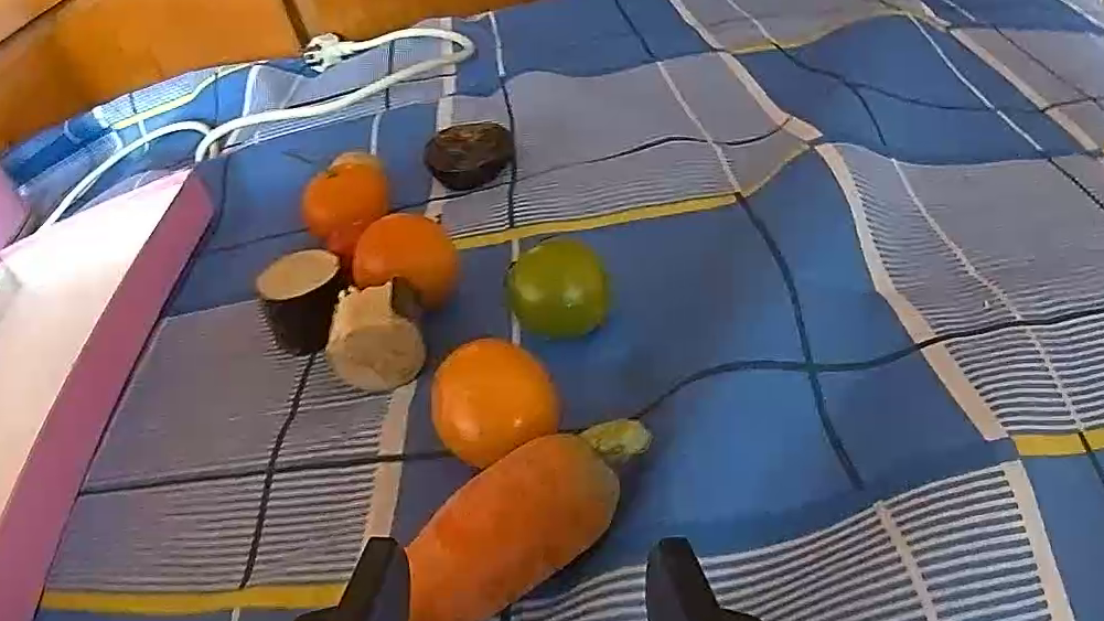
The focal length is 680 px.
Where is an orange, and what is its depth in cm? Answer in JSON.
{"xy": [492, 398], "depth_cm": 18.0}
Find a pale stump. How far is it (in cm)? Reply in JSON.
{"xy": [376, 335], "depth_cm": 21.3}
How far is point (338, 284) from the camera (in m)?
0.246
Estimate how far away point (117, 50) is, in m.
0.484
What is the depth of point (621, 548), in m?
0.162
